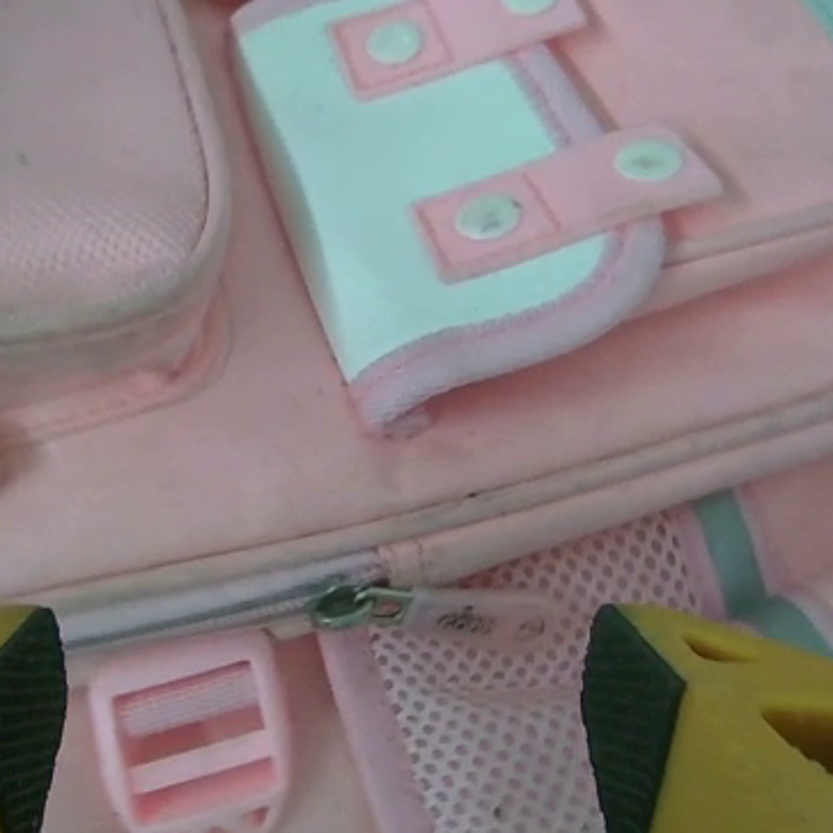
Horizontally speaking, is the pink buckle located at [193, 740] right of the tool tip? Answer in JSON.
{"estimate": false}
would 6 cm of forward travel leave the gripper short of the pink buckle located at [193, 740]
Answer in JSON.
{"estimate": false}
